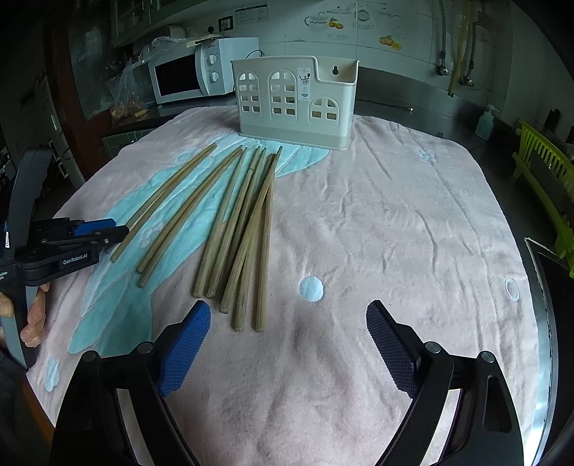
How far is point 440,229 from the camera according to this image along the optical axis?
196mm

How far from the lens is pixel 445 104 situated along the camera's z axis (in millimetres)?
638

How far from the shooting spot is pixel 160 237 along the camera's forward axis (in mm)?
200

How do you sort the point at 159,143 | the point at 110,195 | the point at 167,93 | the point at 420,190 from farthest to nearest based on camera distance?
the point at 167,93 → the point at 159,143 → the point at 110,195 → the point at 420,190

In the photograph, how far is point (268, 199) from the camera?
22.6 cm

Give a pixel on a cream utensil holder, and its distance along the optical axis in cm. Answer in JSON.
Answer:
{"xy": [294, 104], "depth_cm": 27.6}

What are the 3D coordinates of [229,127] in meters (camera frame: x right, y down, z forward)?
(-0.115, -0.235, 0.390)

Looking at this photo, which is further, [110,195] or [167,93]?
[167,93]

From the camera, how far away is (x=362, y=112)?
520mm

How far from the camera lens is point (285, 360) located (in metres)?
0.129

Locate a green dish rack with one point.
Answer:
[549,186]

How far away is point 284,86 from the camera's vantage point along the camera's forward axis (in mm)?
259

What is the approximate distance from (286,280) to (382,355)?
0.096 meters

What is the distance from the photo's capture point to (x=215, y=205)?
0.228m

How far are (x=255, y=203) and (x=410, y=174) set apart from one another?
22.0 cm

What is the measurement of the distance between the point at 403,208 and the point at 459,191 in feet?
0.437

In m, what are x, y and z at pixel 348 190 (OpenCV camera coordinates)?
(0.070, -0.060, 0.238)

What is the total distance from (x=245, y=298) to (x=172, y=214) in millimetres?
140

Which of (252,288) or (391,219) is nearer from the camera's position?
(252,288)
